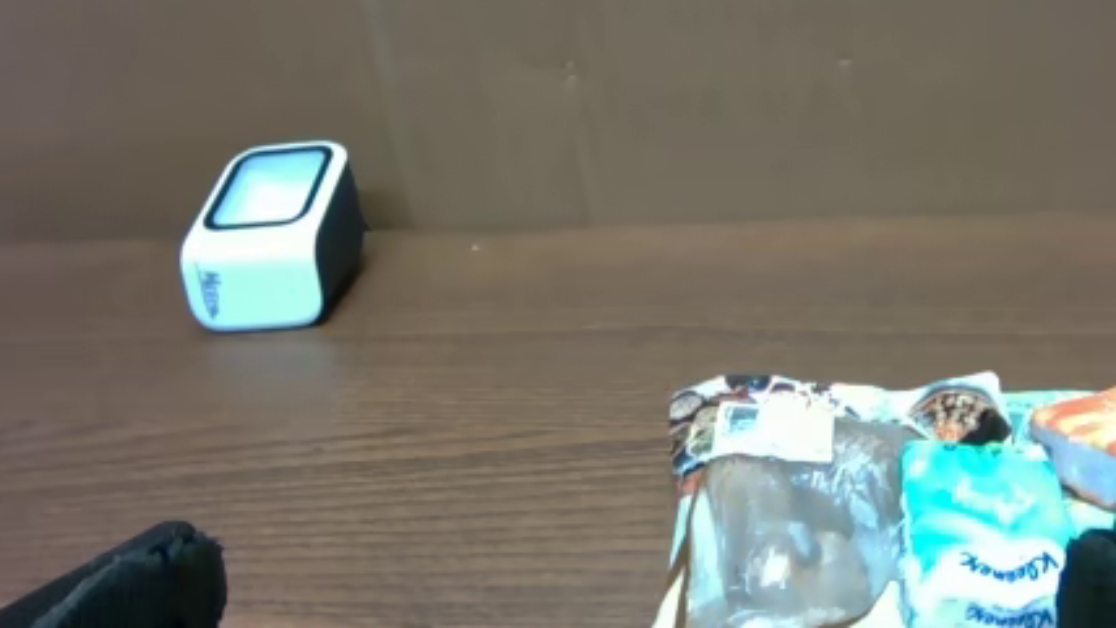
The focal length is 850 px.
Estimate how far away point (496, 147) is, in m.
0.646
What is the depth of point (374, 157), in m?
0.667
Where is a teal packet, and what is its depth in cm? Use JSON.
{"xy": [986, 535], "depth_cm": 26.5}
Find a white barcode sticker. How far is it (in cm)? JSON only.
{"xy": [778, 428], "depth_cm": 34.9}
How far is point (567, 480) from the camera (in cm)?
38.7
